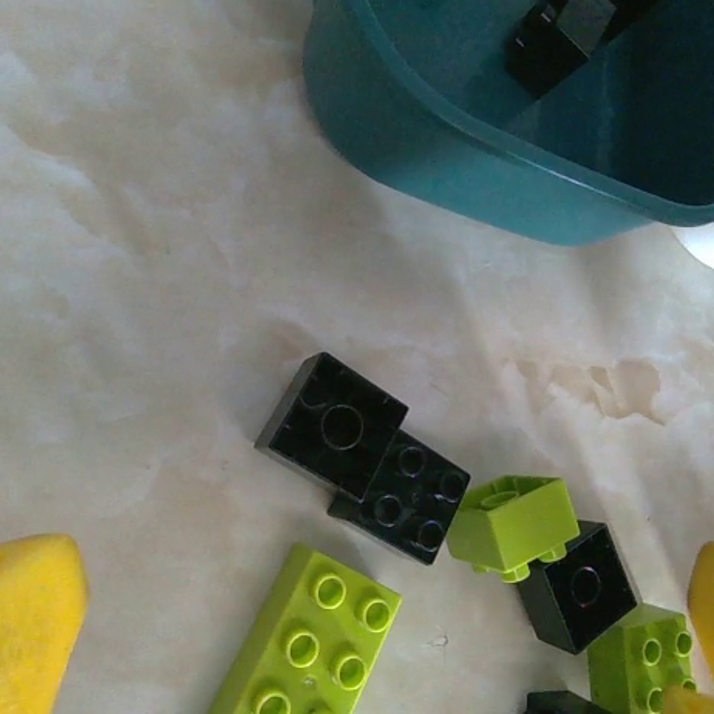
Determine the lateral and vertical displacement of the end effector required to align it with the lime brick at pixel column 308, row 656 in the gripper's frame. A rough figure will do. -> Left by 21 mm / down by 73 mm.
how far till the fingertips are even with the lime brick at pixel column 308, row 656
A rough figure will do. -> 40 mm.
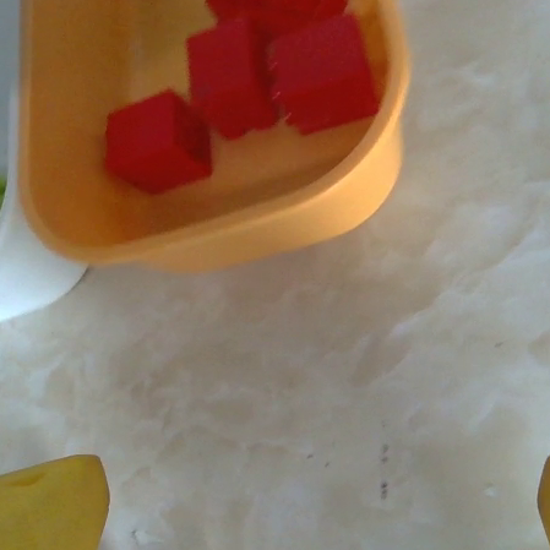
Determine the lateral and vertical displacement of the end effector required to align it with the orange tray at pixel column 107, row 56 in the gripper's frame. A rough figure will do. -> Left by 118 mm / up by 78 mm.
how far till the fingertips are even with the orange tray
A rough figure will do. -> 227 mm.
